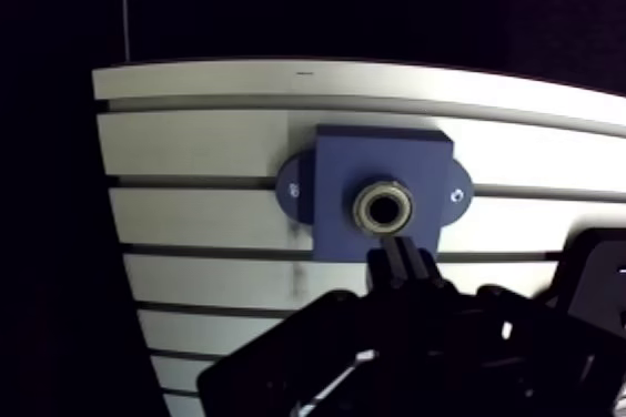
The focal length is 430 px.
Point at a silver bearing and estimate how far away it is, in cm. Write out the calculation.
Pixel: (382, 204)
Endpoints: (353, 207), (412, 207)
Size in pixels = 412 - 353 = 59 px
True size ≈ 3.2 cm
Depth = focal length · true size / size in pixels = 430 · 3.2 / 59 = 23.3 cm
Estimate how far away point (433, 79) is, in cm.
22.9
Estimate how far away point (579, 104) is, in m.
0.233
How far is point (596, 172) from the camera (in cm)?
25.2
